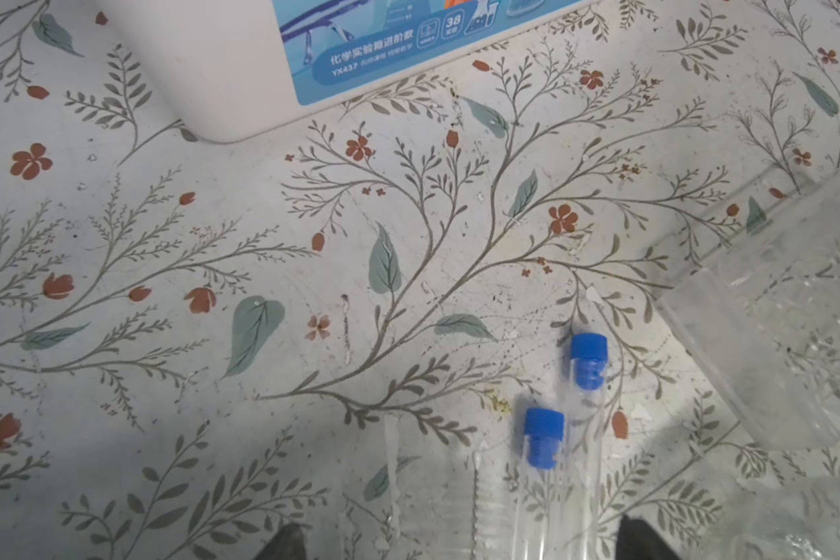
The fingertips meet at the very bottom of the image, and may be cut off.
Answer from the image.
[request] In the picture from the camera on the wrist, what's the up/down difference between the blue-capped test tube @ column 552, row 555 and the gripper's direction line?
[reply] down: 0.073 m
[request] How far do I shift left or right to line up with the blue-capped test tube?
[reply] right: 0.036 m
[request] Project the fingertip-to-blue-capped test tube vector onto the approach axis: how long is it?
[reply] about 0.049 m
